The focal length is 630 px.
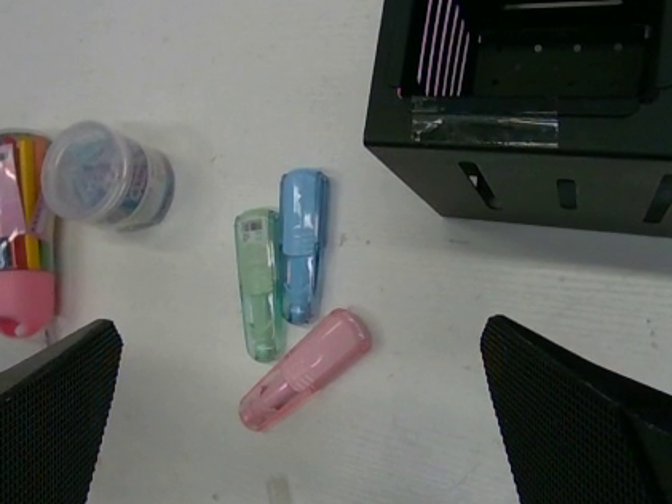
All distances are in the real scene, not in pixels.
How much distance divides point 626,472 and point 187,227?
12.95 inches

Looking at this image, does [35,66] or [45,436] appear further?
[35,66]

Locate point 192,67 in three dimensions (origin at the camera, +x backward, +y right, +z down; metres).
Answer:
(-0.401, -0.093, -0.120)

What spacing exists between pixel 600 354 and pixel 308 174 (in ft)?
0.560

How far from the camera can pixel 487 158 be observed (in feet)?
0.669

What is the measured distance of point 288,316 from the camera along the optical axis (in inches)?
13.45

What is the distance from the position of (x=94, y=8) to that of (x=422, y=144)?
34.3 centimetres

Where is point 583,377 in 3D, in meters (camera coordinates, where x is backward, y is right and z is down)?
(-0.105, 0.041, 0.021)

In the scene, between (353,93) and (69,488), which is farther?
(353,93)

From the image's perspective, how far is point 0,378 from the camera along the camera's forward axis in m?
0.104

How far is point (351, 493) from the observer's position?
32.4 centimetres

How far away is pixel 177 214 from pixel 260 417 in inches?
5.35

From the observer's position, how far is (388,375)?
1.070 feet

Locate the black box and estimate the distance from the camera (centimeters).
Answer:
[532, 153], 19.2 centimeters

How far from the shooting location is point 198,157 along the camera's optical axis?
38.9 cm

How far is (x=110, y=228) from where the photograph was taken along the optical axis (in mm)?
404

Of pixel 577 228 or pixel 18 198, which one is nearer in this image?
pixel 577 228

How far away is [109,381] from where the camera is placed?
0.460 feet
